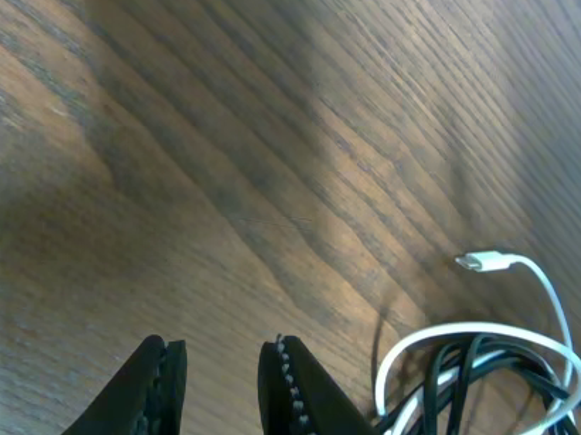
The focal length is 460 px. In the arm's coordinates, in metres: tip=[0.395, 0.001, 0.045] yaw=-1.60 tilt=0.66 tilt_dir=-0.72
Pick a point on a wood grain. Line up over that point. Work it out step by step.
Wood grain: at (122, 142)
Going straight down, the gripper lands at: (142, 311)
Error right in the picture: about -0.008 m
Error up in the picture: about 0.053 m
Picture right, in the arm's axes = (cos(yaw), sin(yaw)) = (cos(-1.60), sin(-1.60)) = (-0.029, -1.000)
Picture up, in the arm's axes = (-sin(yaw), cos(yaw)) = (1.000, -0.029)
Move = error right * picture right + error up * picture up = -0.008 * (-0.029, -1.000) + 0.053 * (1.000, -0.029) = (0.053, 0.006) m
New position = tip + move = (0.395, 0.001) + (0.053, 0.006) = (0.448, 0.007) m
Length of the move = sqrt(0.053^2 + 0.006^2) = 0.053 m
Lined up to begin with (within 0.02 m)? 0.053 >= 0.02, so no
